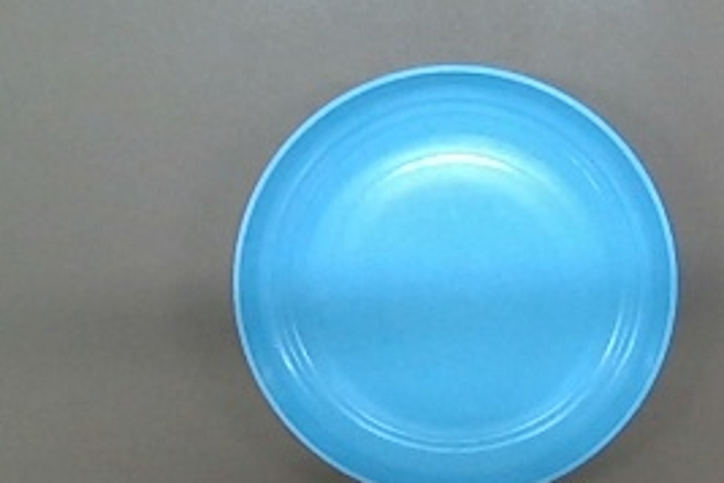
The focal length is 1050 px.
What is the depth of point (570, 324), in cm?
48.8
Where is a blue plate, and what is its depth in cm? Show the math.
Location: (459, 272)
Edges: (300, 130), (609, 439)
Size in the image = sqrt((609 - 300)**2 + (439 - 130)**2) = 437 px
True size ~ 19.6 cm
Depth = focal length * true size / size in the image = 1050 * 19.6 / 437 = 47.1 cm
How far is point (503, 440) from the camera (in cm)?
49.5
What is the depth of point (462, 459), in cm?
49.4
